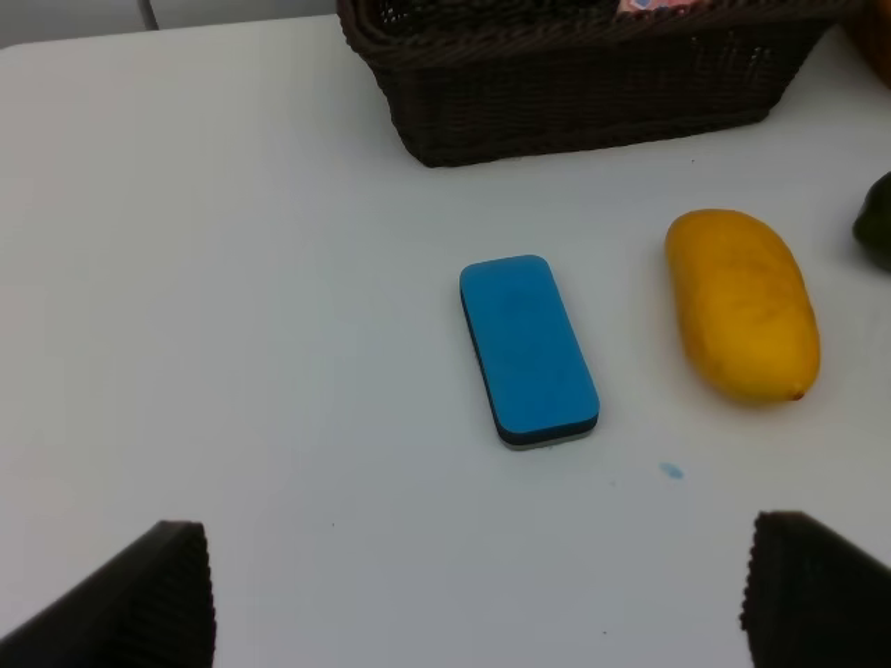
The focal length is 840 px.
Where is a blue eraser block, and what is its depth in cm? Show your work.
Location: (528, 350)
Edge pixels: (479, 363), (576, 337)
Size in the image = sqrt((576 - 479)**2 + (363 - 337)**2) = 100 px
Physical size ~ 5.0 cm
Depth = focal length * physical size / size in the image = 840 * 5.0 / 100 = 42.0 cm
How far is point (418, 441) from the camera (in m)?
0.407
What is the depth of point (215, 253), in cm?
48.5
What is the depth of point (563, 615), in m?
0.355
